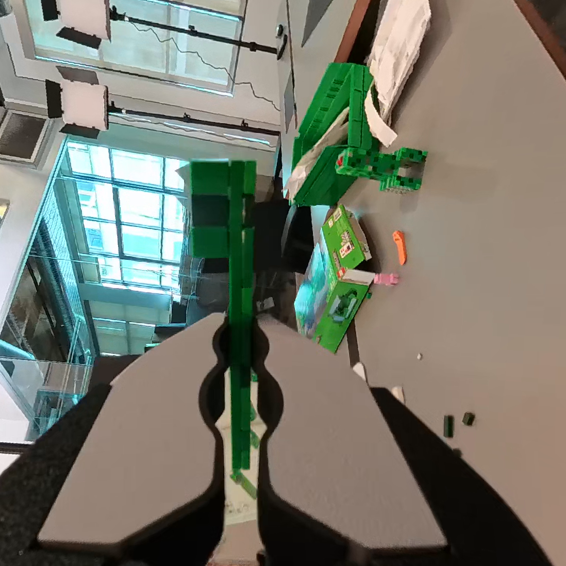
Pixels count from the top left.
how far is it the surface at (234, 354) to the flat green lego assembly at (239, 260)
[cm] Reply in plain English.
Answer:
Around 2.8 centimeters.
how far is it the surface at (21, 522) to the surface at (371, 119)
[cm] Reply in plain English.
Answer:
Around 100.5 centimeters.
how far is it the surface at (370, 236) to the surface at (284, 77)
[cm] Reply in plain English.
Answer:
Around 108.6 centimeters.
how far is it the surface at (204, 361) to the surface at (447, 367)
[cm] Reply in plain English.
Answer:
Around 61.1 centimeters.
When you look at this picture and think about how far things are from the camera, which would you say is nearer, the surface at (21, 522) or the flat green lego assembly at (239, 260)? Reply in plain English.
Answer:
That would be the surface at (21, 522).
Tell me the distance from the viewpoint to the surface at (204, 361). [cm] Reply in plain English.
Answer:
Around 10.0 centimeters.
